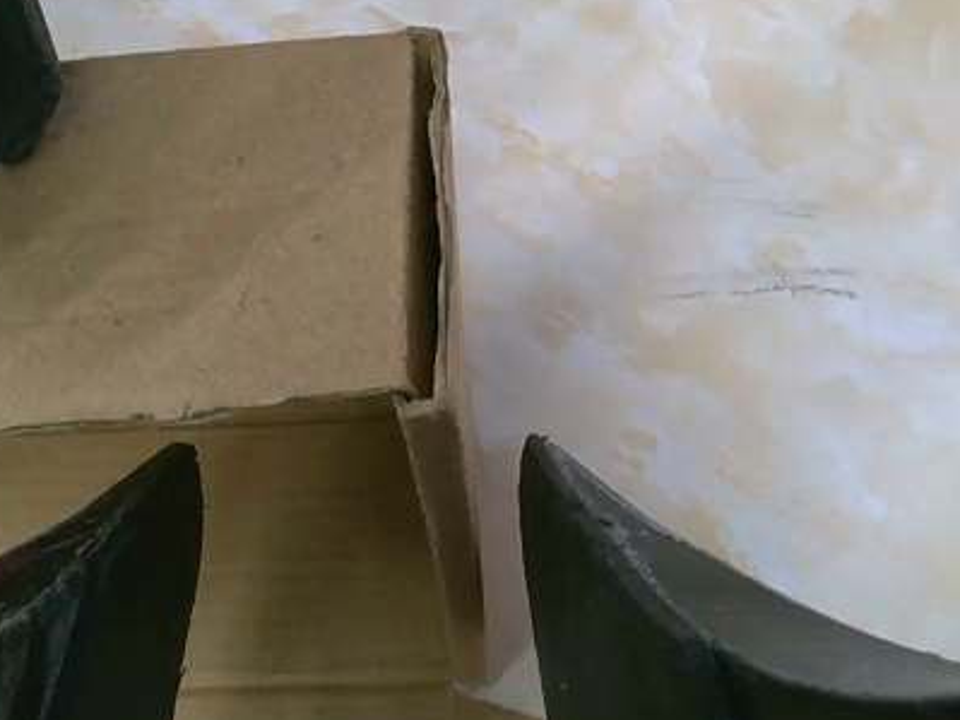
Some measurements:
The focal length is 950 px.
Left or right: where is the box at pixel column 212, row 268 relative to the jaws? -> Left
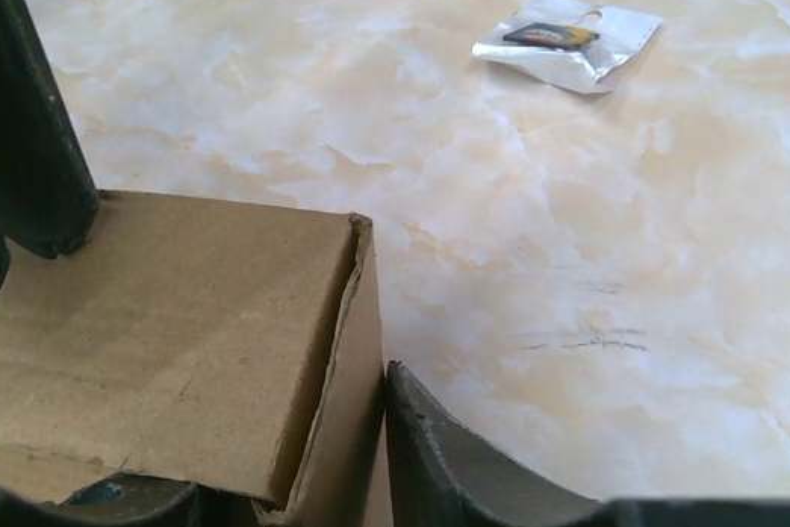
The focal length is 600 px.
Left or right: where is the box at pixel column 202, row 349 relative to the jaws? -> Left
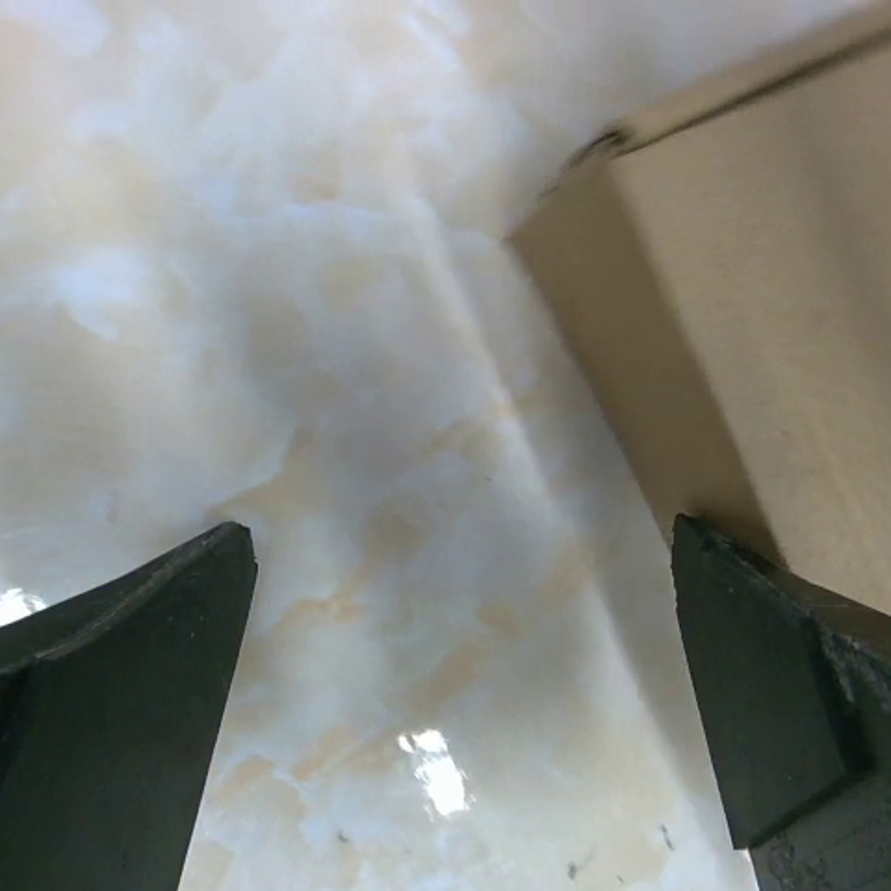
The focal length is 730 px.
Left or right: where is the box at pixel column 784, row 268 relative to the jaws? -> Right
